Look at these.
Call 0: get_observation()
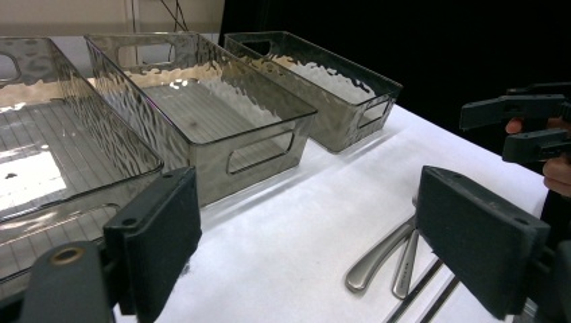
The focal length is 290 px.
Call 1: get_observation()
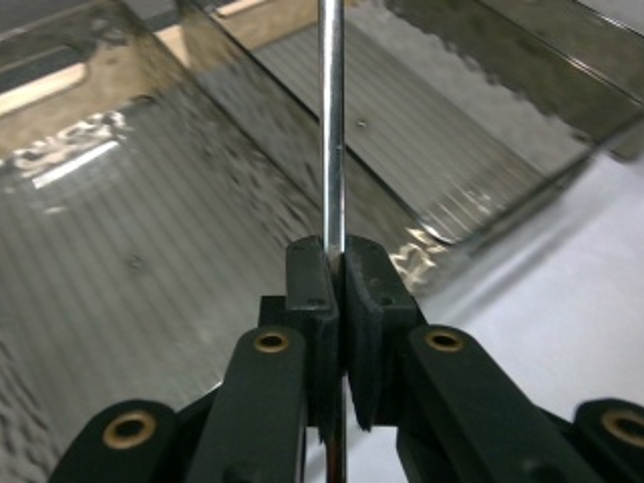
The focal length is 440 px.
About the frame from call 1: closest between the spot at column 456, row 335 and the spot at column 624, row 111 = the spot at column 456, row 335
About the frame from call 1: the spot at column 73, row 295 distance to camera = 23.5 centimeters
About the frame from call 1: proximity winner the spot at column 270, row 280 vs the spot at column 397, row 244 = the spot at column 397, row 244
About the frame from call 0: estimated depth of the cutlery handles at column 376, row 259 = 26.9 centimeters
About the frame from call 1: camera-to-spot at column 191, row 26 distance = 28.5 centimeters
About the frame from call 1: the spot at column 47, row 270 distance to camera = 24.1 centimeters
